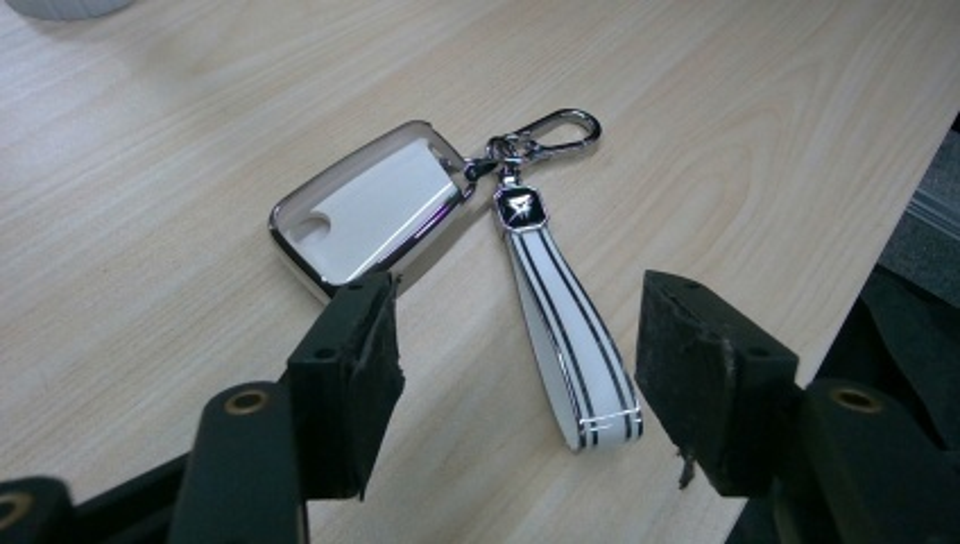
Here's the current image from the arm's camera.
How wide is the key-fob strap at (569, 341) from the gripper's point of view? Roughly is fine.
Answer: about 2 cm
